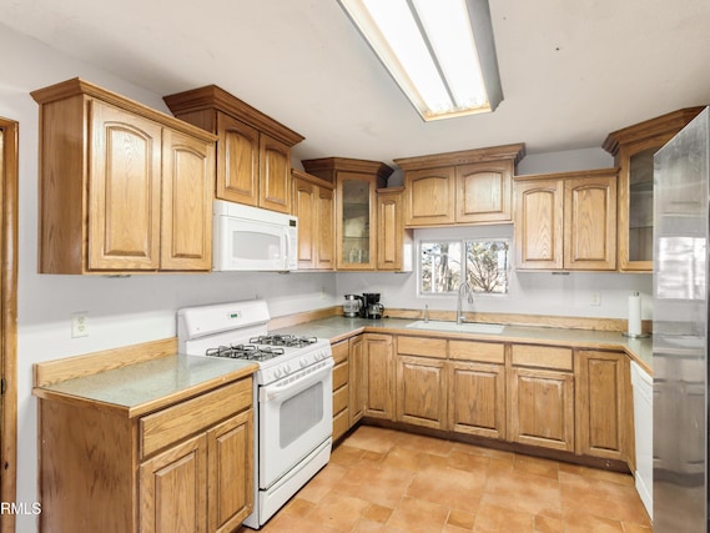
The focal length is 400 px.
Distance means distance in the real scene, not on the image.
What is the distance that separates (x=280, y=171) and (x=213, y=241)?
0.81 m

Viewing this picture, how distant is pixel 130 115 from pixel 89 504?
1639 mm

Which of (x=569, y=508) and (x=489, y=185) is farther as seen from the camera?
(x=489, y=185)

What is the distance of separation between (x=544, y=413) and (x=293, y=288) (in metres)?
2.18

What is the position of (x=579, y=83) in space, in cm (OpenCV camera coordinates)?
(117, -95, 208)

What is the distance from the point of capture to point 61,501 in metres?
1.66

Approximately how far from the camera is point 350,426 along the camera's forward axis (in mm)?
3181

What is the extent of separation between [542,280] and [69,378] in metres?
3.34

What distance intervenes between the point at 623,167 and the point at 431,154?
54.4 inches

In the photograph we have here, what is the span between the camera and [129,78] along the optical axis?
2038 millimetres

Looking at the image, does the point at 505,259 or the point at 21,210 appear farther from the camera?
the point at 505,259

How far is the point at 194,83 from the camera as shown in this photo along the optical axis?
6.84ft

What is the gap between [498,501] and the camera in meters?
2.38

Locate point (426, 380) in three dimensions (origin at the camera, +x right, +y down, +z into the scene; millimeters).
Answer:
(571, 913, 3208)

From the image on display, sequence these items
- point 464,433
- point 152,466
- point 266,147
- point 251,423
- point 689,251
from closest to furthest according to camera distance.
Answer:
point 689,251
point 152,466
point 251,423
point 266,147
point 464,433

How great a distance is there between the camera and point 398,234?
12.0ft

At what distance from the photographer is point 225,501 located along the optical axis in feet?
6.22

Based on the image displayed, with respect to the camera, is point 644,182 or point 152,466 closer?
point 152,466

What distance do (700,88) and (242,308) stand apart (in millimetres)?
2928

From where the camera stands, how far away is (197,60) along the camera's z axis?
1.86 meters

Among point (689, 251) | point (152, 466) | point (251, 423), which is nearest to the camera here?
point (689, 251)

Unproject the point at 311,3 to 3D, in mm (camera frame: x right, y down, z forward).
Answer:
(-161, -969, 1463)

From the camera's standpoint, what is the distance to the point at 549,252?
311cm
